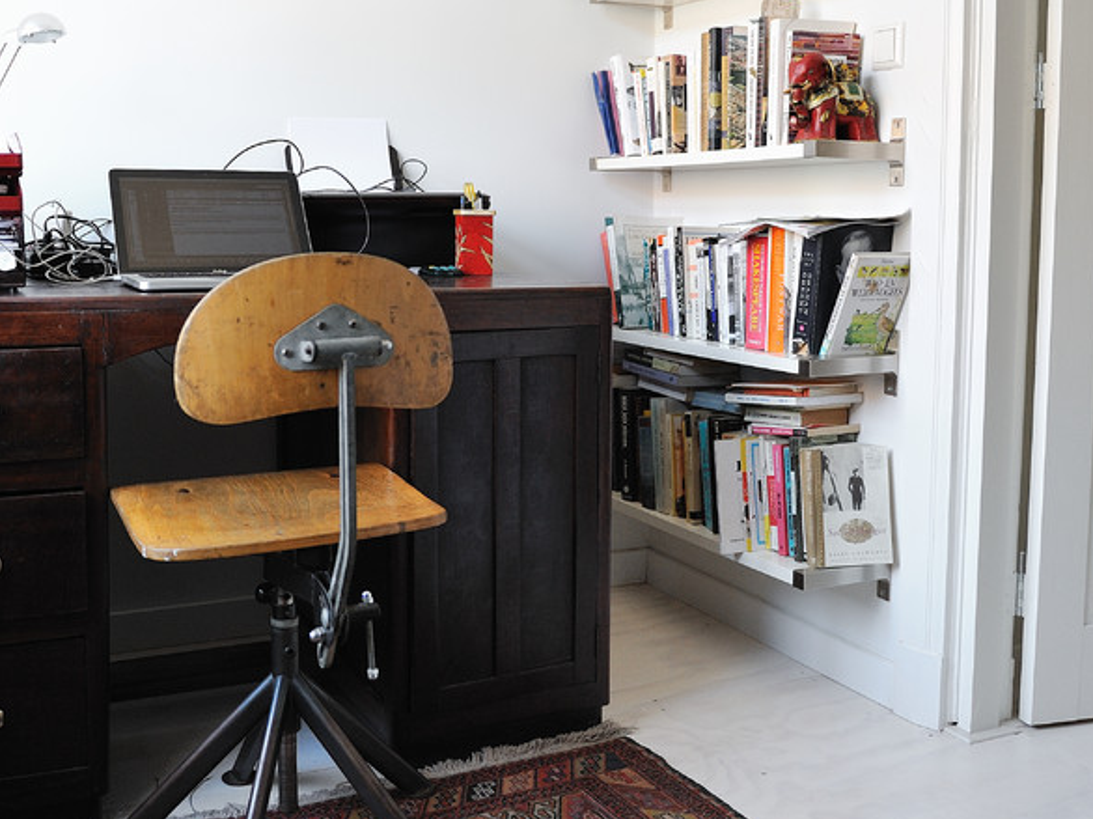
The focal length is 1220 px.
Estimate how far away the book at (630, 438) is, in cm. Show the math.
Opposite edges: (630, 388), (628, 500)
Actual span ≈ 27.7 cm
Apparent span = √((630 − 628)² + (500 − 388)²) = 112 px
Distance from the camera = focal length × actual span / apparent span = 1220 × 27.7 / 112 = 301.7 cm
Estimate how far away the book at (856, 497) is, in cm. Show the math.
Opposite edges: (856, 443), (855, 566)
Actual span ≈ 24.9 cm
Apparent span = √((856 − 855)² + (566 − 443)²) = 123 px
Distance from the camera = focal length × actual span / apparent span = 1220 × 24.9 / 123 = 247.0 cm
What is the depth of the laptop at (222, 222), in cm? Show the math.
Opposite edges: (113, 230), (308, 230)
Actual span ≈ 35.8 cm
Apparent span = 308 − 113 = 195 px
Distance from the camera = focal length × actual span / apparent span = 1220 × 35.8 / 195 = 224.0 cm
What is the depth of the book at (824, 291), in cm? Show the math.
Opposite edges: (887, 220), (794, 353)
Actual span ≈ 32.4 cm
Apparent span = √((887 − 794)² + (353 − 220)²) = 162 px
Distance from the camera = focal length × actual span / apparent span = 1220 × 32.4 / 162 = 244.0 cm
